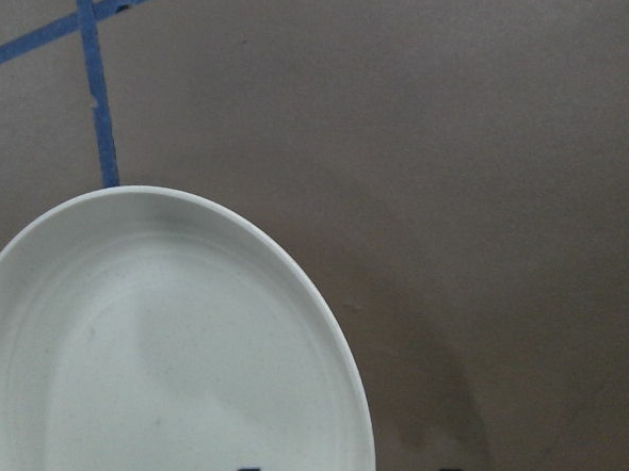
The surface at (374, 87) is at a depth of 199 mm.
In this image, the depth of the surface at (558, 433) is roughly 175 mm.
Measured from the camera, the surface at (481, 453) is 183 mm away.
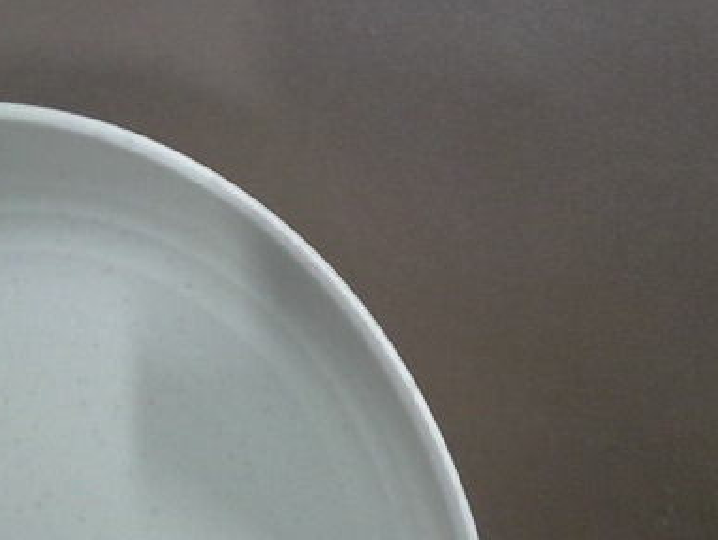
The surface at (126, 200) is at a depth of 184 mm.
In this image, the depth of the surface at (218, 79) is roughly 199 mm.
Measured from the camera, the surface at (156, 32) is 201 mm away.
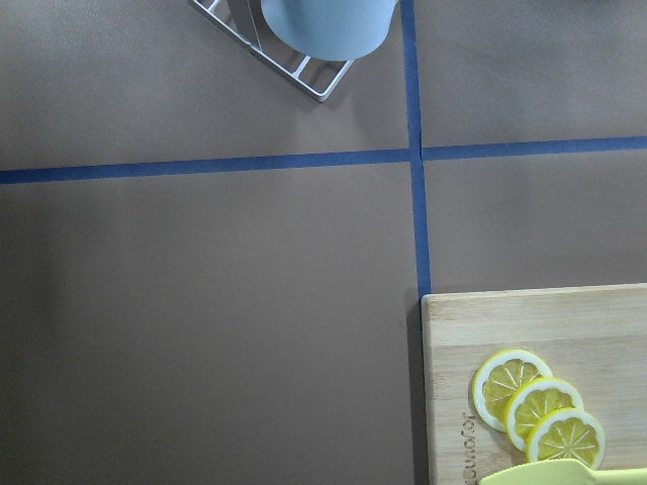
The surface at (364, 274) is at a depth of 352 mm.
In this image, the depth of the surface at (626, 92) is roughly 360 mm.
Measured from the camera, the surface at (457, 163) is 356 mm away.
